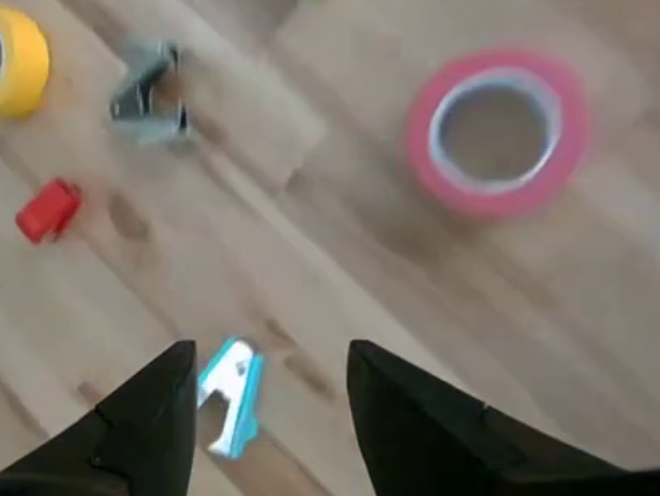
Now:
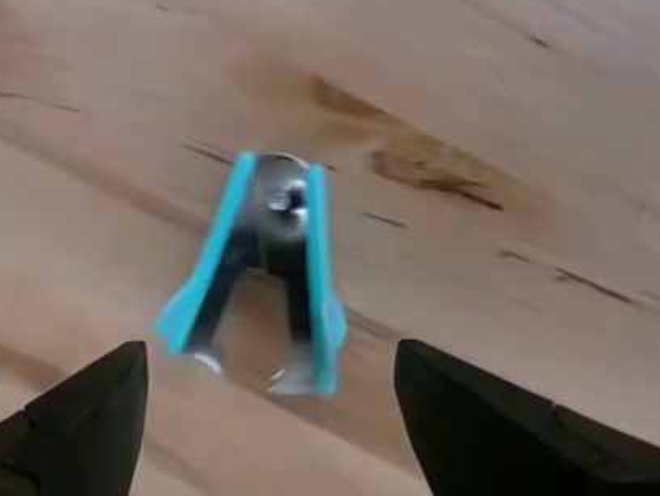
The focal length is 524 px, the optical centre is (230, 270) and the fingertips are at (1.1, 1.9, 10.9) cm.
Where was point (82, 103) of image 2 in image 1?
[173, 290]
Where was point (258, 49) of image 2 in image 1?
[252, 298]
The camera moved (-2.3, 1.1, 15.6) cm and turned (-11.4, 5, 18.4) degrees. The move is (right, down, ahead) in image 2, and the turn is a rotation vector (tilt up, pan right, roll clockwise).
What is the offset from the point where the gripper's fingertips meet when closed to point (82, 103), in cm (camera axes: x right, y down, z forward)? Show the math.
Match in image 1: (173, 290)
Lens distortion: small
With the camera's turn undone = (173, 290) rotated by (11.4, -5, -18.4) degrees = (119, 211)
Parallax in y = 211 − 103 = 108 px
Pixels from centre = 211 − 270 = -59 px
Depth = (focal length × move down − pixels from centre × move ahead) / parallax = (524 × 1.1 − (-59) × 15.6) / 108 = (576.4 − (-920.4)) / 108 = 1496.8 / 108 = 13.9 cm
Right of the camera = (x − centre x) × depth / focal length = (82 − 230) × 13.9 / 524 = -3.9 cm
Down from the camera = (y − centre y) × depth / focal length = (103 − 270) × 13.9 / 524 = -4.4 cm
From the fingertips = (right, down, depth) − fingertips = (-3.9, -4.4, 13.9) − (1.1, 1.9, 10.9) = (-5.0, -6.3, 3.0) cm
Between the fingers? no
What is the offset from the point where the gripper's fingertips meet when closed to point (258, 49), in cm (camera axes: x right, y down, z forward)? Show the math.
Match in image 1: (252, 298)
Lens distortion: small
With the camera's turn undone = (252, 298) rotated by (11.4, -5, -18.4) degrees = (198, 194)
Parallax in y = 194 − 49 = 145 px
Pixels from centre = 194 − 270 = -76 px
Depth = (focal length × move down − pixels from centre × move ahead) / parallax = (524 × 1.1 − (-76) × 15.6) / 145 = (576.4 − (-1185.6)) / 145 = 1762 / 145 = 12.2 cm
Right of the camera = (x − centre x) × depth / focal length = (258 − 230) × 12.2 / 524 = 0.7 cm
Down from the camera = (y − centre y) × depth / focal length = (49 − 270) × 12.2 / 524 = -5.1 cm
From the fingertips = (right, down, depth) − fingertips = (0.7, -5.1, 12.2) − (1.1, 1.9, 10.9) = (-0.4, -7.0, 1.3) cm
Between the fingers? no
